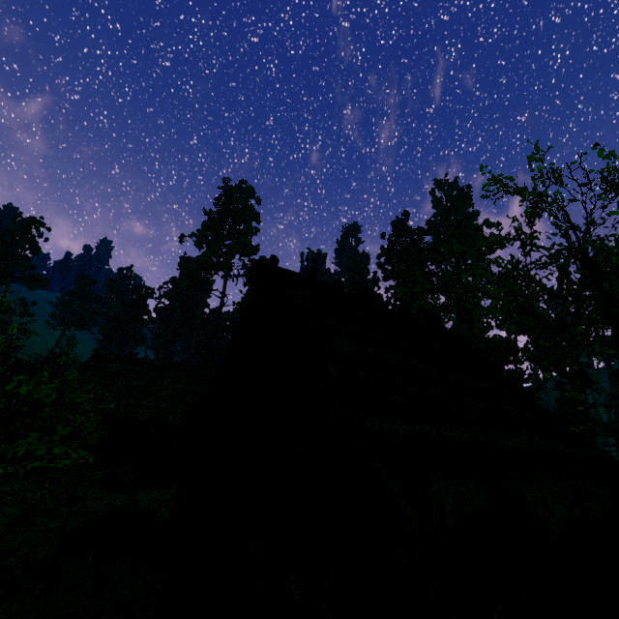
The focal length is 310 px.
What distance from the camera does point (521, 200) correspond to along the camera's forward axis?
8.27 m

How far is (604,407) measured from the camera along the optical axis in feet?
32.7

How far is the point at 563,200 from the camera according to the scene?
40.4 feet

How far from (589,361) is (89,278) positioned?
259ft

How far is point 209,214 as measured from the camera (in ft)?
222

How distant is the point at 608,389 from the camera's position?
7338cm

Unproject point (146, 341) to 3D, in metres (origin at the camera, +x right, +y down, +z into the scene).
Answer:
(-41.83, 8.32, 79.44)

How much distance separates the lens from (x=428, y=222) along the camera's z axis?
6334 cm

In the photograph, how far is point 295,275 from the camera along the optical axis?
8.04 m

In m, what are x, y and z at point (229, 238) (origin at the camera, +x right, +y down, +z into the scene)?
(-16.76, -14.93, 65.00)

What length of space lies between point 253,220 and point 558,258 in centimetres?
6441

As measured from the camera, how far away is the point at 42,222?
6009 centimetres

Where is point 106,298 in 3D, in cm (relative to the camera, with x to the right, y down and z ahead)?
(-4620, -254, 7056)

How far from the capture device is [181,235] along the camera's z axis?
210 feet
